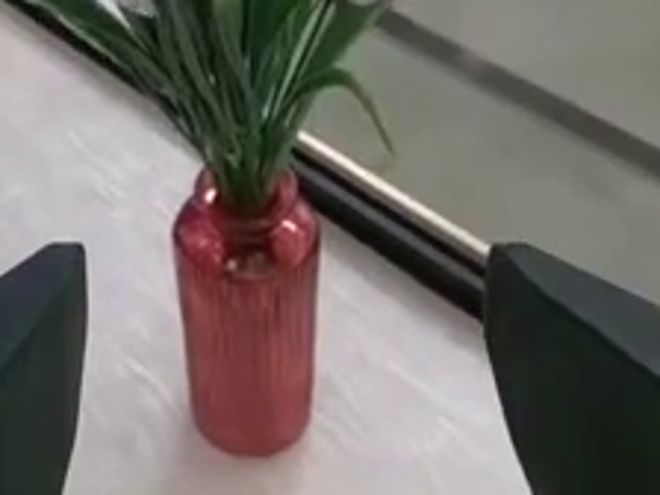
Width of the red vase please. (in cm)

Approx. 5.0 centimetres

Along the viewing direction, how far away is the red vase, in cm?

Approx. 34.0 centimetres

